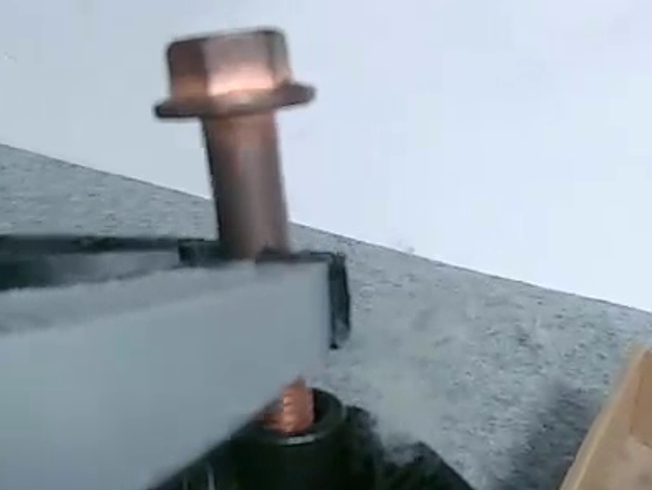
The surface at (437, 268) has a depth from the camera of 21 inches.
The estimated depth of the surface at (598, 105) from the camera is 18 inches.
The camera is separated from the surface at (189, 93) by 4 inches.
The depth of the surface at (45, 7) is 24 inches.
